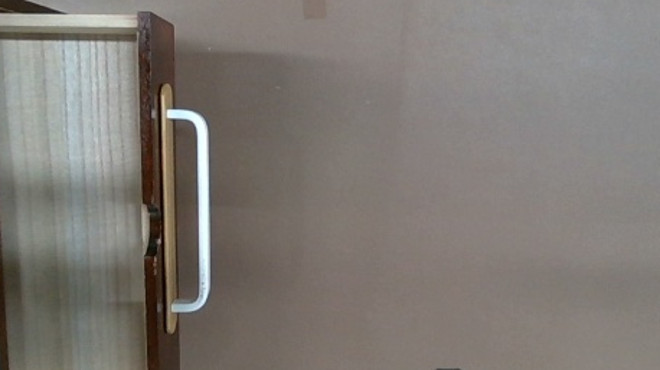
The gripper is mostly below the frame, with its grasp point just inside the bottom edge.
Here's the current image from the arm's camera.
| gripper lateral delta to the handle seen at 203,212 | 3.0 inches to the left. |
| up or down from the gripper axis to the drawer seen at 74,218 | Down. |
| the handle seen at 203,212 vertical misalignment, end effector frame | 1.3 inches down. |
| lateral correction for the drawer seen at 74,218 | Left. |
